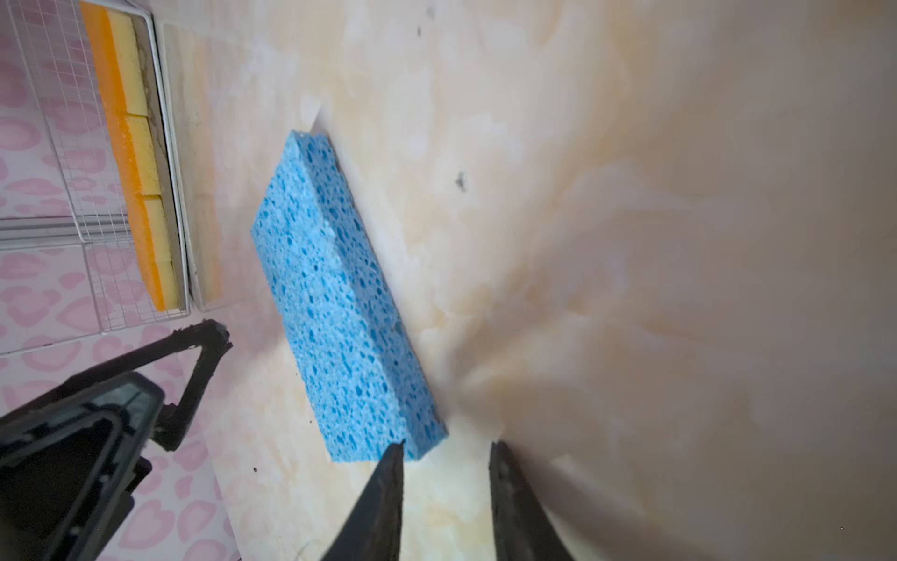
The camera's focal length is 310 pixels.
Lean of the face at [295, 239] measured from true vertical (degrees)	88 deg
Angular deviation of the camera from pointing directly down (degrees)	43 deg
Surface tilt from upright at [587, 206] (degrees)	90 deg
